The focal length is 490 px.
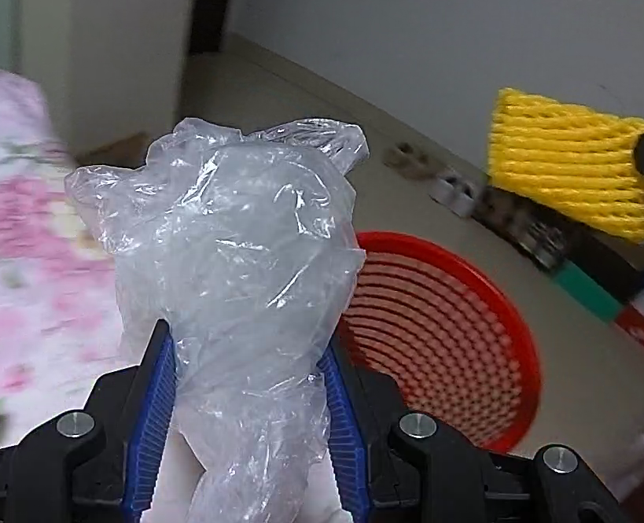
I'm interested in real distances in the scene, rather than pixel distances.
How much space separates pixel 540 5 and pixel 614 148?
173.3 cm

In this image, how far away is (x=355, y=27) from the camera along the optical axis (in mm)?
1962

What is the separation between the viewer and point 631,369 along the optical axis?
57.55 inches

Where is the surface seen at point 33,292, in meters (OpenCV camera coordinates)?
(-0.157, 0.020, 0.233)

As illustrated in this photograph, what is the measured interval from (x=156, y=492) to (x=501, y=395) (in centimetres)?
28.2

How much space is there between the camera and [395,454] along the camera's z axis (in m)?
0.08

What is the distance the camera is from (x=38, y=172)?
1.011 ft

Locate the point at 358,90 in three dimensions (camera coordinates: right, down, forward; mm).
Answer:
(180, -770, 2110)

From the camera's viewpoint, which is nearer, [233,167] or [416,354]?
[233,167]

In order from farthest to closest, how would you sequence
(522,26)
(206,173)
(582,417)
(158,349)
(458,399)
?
(522,26)
(582,417)
(458,399)
(206,173)
(158,349)

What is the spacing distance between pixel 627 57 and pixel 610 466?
1.33 metres

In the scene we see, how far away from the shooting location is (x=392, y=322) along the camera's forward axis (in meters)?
0.46

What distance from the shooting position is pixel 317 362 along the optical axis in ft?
0.37

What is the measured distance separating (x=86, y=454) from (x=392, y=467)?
0.05m

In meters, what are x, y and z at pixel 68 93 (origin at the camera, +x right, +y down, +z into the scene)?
(-0.524, -0.351, 0.873)

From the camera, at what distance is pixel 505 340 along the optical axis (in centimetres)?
38.8

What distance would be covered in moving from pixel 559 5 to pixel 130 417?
6.210 ft

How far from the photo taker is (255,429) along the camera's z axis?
105mm

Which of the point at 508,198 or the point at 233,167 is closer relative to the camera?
the point at 233,167

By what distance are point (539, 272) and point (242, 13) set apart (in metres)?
1.86

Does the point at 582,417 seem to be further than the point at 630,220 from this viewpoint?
Yes

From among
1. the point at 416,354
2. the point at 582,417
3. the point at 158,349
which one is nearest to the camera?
the point at 158,349

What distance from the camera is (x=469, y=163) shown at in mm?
1962
